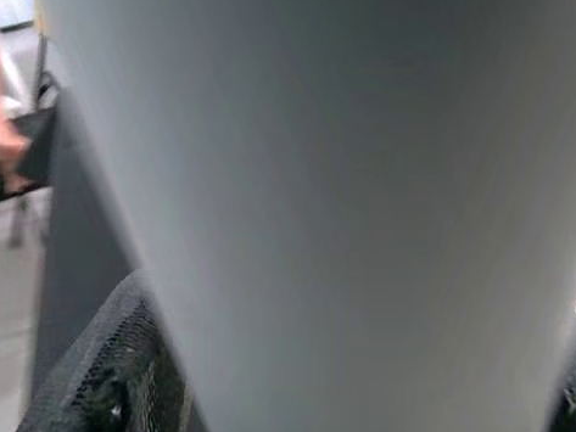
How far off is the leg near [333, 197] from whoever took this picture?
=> Roughly 45 millimetres from the viewpoint.
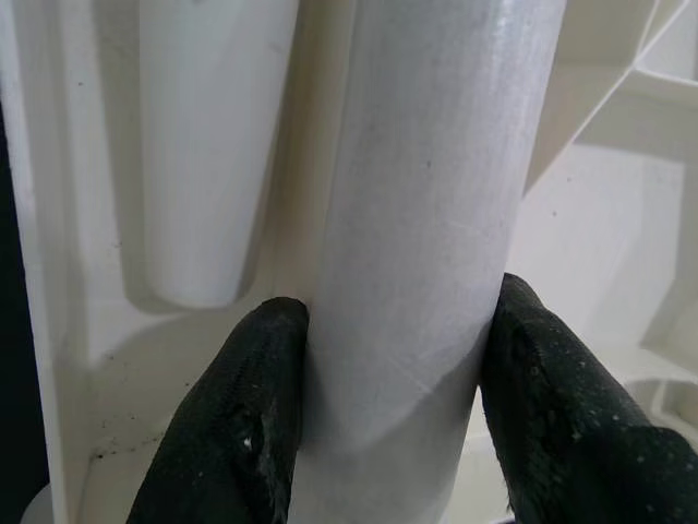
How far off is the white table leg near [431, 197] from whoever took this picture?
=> Roughly 69 millimetres from the viewpoint.
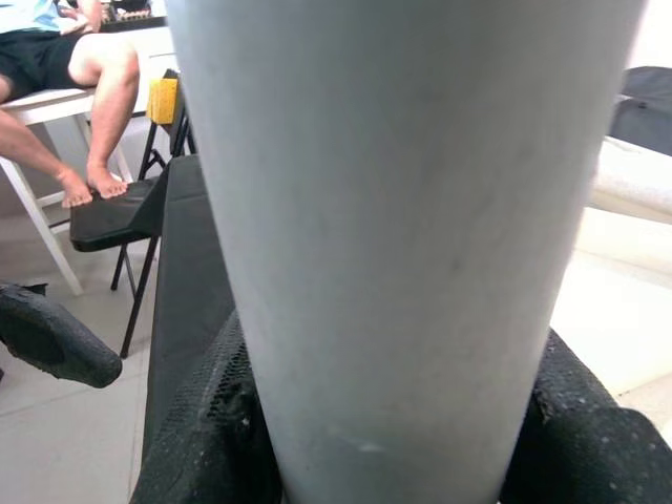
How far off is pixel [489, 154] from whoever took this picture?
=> Roughly 40 millimetres from the viewpoint.
